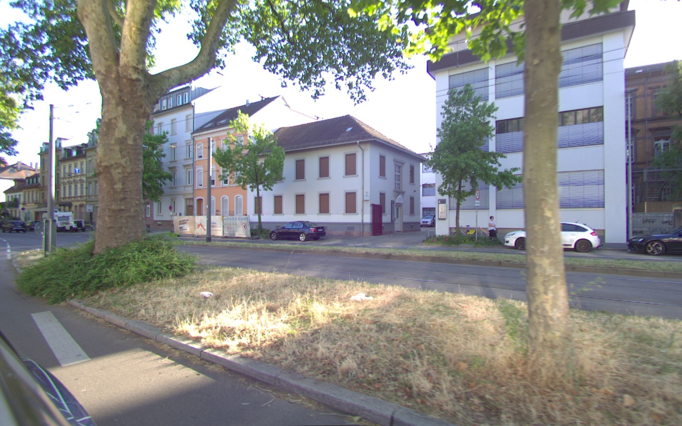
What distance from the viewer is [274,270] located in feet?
35.8

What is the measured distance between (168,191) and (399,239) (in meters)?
33.0

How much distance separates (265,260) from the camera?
13.6 m

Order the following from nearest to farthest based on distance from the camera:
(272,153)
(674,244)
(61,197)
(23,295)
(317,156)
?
(23,295), (674,244), (272,153), (317,156), (61,197)

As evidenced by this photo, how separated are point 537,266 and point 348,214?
20.4m

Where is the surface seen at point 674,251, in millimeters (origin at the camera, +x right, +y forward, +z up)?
(14651, 15315, -1658)

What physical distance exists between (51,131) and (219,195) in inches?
981

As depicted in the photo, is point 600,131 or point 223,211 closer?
point 600,131

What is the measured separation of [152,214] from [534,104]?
52439 millimetres

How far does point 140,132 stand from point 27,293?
3907 mm

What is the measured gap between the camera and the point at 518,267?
438 inches

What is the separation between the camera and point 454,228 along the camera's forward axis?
85.1 feet

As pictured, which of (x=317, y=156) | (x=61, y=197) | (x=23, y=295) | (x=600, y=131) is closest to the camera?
(x=23, y=295)

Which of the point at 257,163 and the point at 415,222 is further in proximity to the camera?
the point at 415,222

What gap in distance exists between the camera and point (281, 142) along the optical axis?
37313mm

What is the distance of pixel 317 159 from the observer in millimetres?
32581

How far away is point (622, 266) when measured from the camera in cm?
988

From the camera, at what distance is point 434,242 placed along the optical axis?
21.5 m

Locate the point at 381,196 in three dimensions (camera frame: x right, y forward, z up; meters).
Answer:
(4.03, 31.37, 1.31)

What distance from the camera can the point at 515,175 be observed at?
20738 mm

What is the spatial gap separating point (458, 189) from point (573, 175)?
7.43 meters

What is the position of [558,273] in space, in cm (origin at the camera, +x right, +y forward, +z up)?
(621, 988, -168)

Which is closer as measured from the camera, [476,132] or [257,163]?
[476,132]
